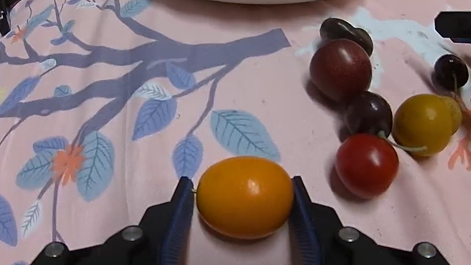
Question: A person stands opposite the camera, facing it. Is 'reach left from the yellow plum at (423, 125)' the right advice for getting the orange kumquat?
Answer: no

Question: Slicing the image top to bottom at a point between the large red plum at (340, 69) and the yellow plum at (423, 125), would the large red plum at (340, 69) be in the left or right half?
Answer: left

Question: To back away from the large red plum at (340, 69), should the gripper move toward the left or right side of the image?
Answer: left

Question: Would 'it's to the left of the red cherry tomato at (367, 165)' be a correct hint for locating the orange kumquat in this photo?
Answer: yes

